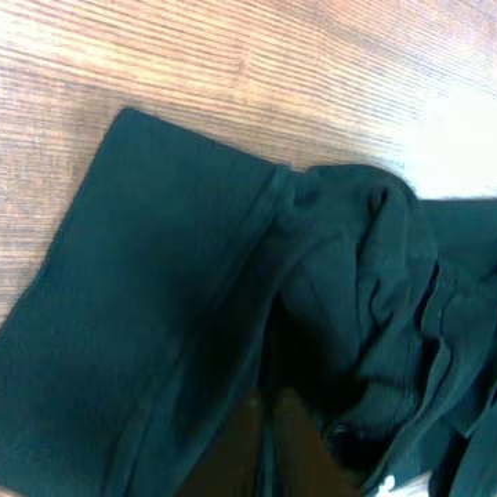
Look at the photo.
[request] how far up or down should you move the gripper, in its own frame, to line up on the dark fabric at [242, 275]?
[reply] 0.8 inches down
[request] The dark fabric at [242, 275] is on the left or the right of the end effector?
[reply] left
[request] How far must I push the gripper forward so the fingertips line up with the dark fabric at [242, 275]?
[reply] about 3.7 inches
